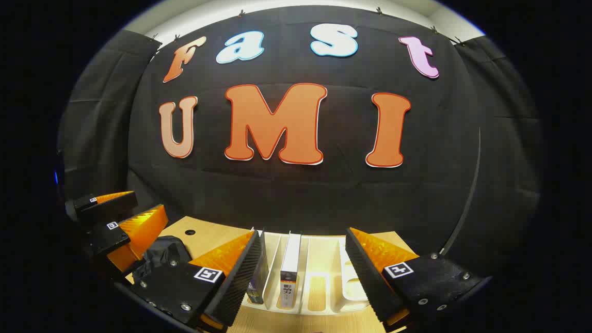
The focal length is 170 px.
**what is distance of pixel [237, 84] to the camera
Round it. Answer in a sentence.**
I'd say 20 inches.

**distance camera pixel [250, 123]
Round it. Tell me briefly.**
21 inches or so.

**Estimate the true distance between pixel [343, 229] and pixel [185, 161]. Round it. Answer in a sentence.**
That's roughly 30 inches.

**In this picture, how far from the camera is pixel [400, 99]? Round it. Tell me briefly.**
Estimated at 17 inches.

